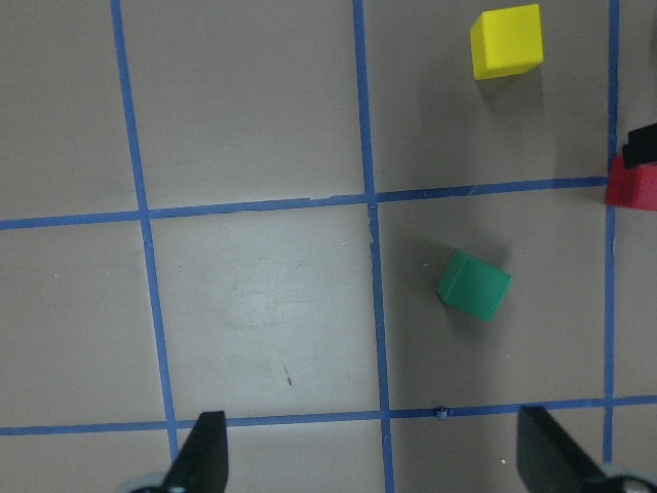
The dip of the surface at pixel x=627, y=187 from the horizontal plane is 87°.
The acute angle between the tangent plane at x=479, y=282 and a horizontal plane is 2°.
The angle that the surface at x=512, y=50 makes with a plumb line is 88°.
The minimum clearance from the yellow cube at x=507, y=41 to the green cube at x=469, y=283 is 16.1 centimetres.
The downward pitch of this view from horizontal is 79°.
